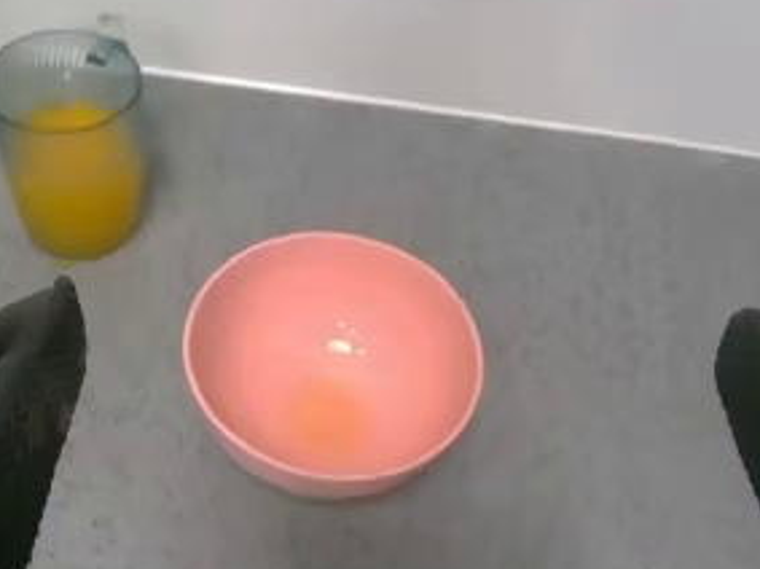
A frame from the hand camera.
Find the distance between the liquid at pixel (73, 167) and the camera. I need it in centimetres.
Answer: 47.2 centimetres
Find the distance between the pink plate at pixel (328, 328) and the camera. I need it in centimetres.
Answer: 49.6 centimetres
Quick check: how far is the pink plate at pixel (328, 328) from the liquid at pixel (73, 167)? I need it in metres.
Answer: 0.165 metres
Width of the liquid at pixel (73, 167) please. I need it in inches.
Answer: 2.9 inches
